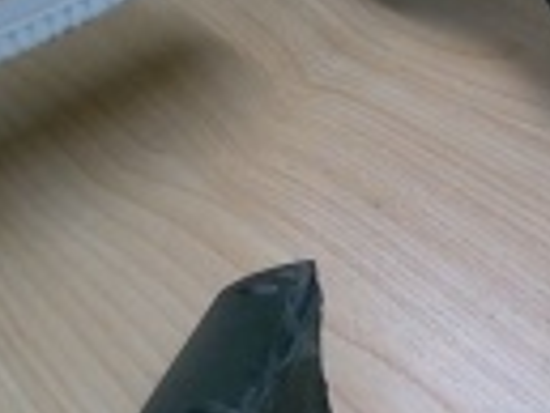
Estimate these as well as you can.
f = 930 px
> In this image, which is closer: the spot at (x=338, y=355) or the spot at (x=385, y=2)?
the spot at (x=338, y=355)
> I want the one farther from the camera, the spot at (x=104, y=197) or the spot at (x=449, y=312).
the spot at (x=104, y=197)
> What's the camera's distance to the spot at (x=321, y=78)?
approximately 30.4 centimetres
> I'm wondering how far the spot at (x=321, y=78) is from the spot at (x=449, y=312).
approximately 10.8 centimetres
